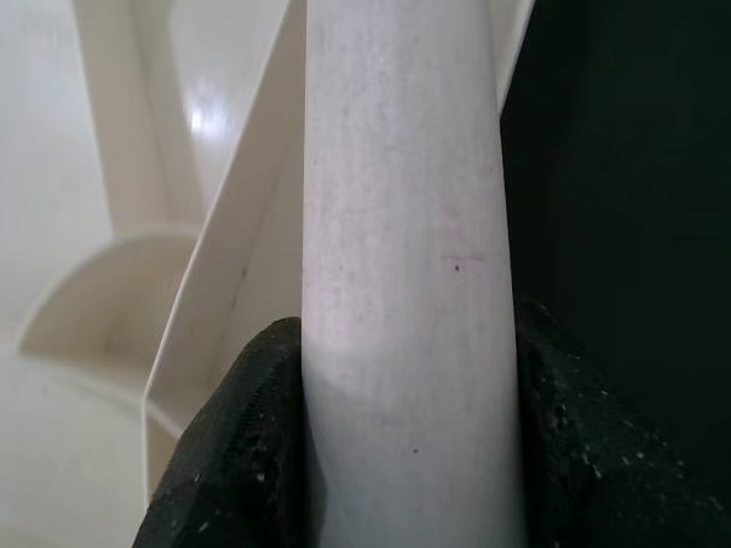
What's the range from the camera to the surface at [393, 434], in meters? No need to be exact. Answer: about 0.07 meters
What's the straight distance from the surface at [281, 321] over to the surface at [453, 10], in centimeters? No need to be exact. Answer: about 6 centimeters
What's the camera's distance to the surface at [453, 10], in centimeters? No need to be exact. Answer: about 8 centimeters
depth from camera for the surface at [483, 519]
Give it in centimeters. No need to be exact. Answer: about 7 centimeters
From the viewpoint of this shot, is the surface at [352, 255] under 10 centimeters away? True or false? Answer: true
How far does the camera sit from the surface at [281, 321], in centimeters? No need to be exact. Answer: about 10 centimeters
